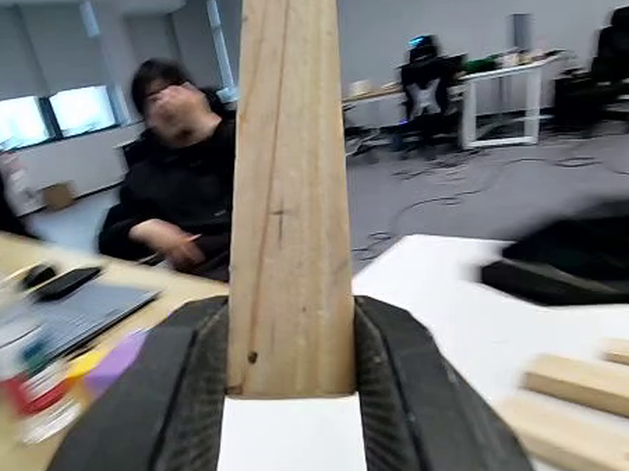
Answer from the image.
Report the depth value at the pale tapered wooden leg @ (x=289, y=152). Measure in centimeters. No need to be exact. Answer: Estimated at 11cm.
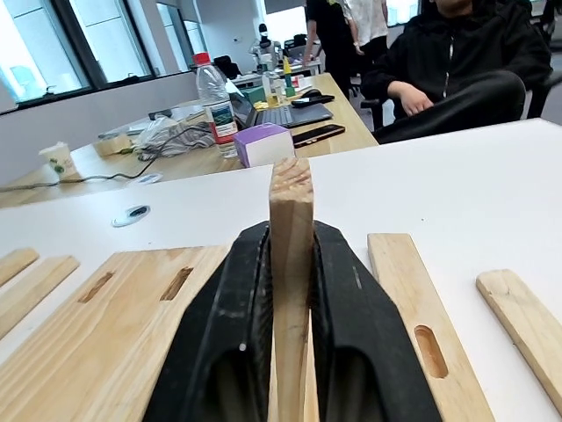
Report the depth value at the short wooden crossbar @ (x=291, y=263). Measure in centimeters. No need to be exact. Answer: Estimated at 8cm.
